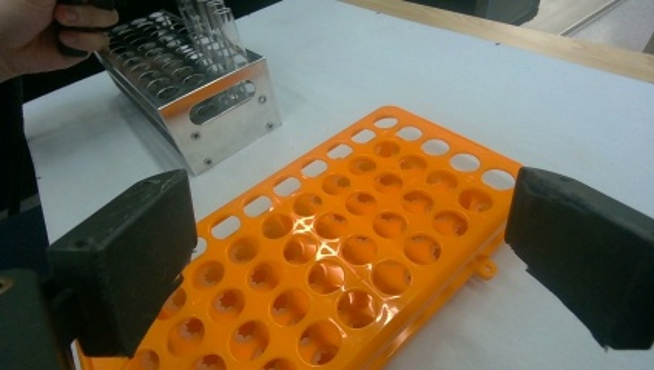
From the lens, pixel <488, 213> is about 0.178m away.
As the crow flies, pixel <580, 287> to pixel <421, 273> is 0.094m.
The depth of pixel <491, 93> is 0.335m.
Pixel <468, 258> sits 0.167m from the camera.
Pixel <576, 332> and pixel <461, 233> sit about 0.080m from each other.
